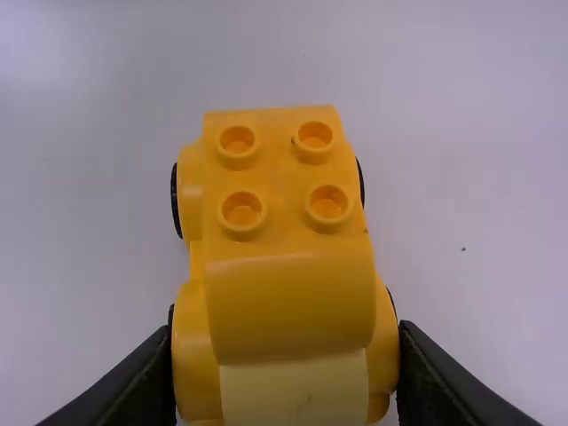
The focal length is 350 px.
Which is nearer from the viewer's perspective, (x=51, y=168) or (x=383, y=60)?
(x=51, y=168)

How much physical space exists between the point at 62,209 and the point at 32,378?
57 mm

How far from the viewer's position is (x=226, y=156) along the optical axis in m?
0.080

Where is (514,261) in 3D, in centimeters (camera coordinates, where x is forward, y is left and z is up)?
(12.4, -8.3, -1.6)

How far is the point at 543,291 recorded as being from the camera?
119mm

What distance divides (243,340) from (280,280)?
0.051 feet

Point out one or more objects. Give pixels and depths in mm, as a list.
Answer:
- yellow car [284,311]: 73 mm
- pale panel [293,390]: 77 mm

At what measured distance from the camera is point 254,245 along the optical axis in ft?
0.241

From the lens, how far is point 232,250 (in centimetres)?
7.3

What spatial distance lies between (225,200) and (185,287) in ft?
0.097

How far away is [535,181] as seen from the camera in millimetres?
142

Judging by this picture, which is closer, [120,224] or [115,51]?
[120,224]

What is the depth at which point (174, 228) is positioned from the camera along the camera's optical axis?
125 mm

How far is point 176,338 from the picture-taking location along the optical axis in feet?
0.258

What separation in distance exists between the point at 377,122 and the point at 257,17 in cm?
9.2

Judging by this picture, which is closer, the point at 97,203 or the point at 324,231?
the point at 324,231

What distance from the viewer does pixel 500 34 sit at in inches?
7.44

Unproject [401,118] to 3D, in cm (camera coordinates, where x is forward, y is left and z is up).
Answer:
(15.5, -5.2, 4.4)
